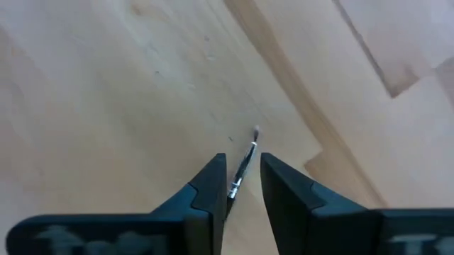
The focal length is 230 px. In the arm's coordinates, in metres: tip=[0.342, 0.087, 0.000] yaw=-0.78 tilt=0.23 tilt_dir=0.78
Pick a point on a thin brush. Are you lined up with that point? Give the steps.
Thin brush: at (247, 156)
Where the gripper would land: (245, 156)
Error right in the picture ≈ 0.001 m
Error up in the picture ≈ 0.001 m
Picture right, in the arm's axes = (cos(yaw), sin(yaw)) = (cos(-0.78), sin(-0.78)) = (0.711, -0.703)
Picture up, in the arm's axes = (-sin(yaw), cos(yaw)) = (0.703, 0.711)
Move = error right × picture right + error up × picture up = 0.001 × (0.711, -0.703) + 0.001 × (0.703, 0.711) = (0.001, 0.000) m
Goal = tip + move = (0.342, 0.087) + (0.001, 0.000) = (0.343, 0.087) m
Distance to move = √(0.001² + 0.000²) = 0.001 m
Lined up (within 0.02 m)? 0.001 < 0.02, so yes
